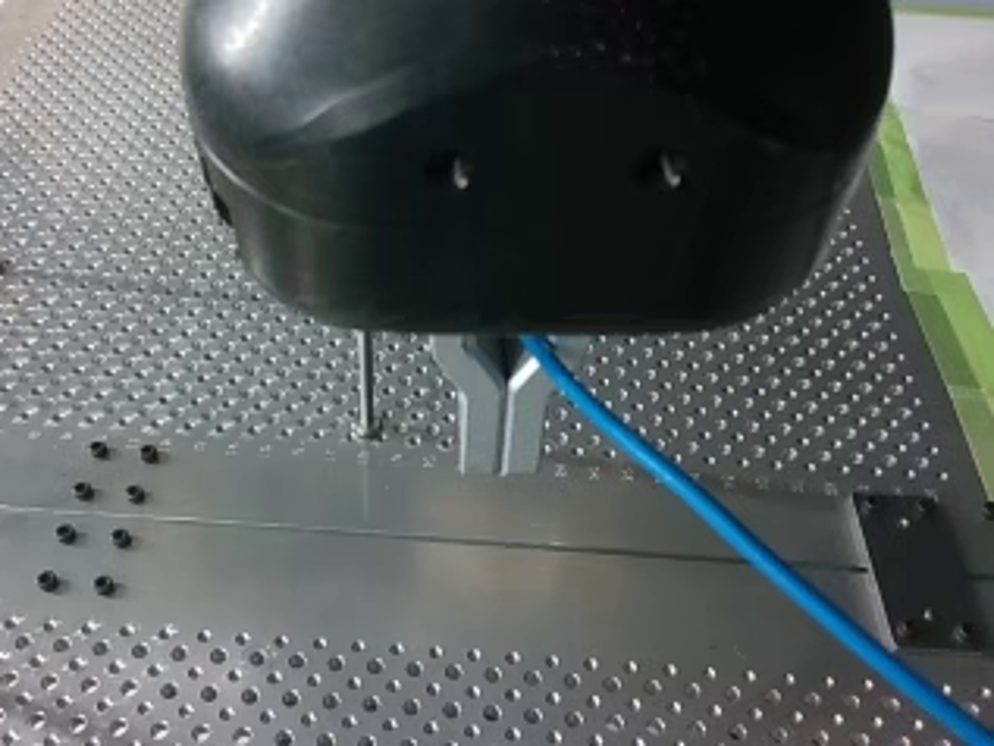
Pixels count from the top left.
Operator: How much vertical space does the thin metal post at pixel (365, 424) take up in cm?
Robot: 4.9 centimeters.
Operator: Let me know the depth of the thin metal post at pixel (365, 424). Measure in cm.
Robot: 58.3 centimeters.
